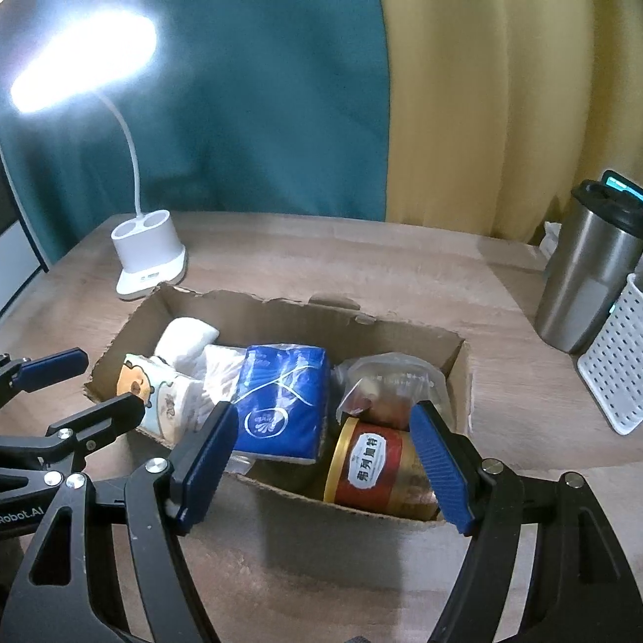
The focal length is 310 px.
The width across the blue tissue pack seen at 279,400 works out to 5.7 centimeters.
